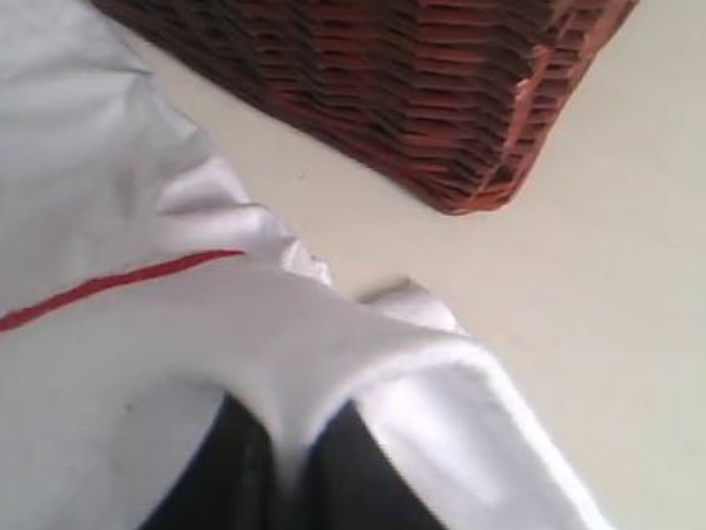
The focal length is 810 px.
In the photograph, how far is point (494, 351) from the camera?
0.391 meters

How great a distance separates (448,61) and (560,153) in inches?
6.05

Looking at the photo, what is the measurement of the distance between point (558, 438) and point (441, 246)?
0.103 metres

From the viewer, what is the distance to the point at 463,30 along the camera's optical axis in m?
0.262

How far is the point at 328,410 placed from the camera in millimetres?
102

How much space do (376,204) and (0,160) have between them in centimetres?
20.4

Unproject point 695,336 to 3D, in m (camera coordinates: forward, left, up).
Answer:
(0.391, -0.155, -0.032)

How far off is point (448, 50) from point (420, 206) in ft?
0.475

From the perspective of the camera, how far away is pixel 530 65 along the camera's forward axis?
26.4 centimetres

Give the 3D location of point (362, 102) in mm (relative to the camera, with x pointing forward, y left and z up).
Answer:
(360, -4, 72)

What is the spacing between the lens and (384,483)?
0.301ft

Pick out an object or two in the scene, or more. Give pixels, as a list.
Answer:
- shirt [58,356]

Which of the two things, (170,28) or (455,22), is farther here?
(170,28)

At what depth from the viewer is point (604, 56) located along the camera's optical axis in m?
0.439

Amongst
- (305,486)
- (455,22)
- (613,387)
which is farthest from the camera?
(613,387)

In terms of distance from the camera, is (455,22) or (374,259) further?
(374,259)

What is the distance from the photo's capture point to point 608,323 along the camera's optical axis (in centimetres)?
39.4

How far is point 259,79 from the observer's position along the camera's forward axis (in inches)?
15.64
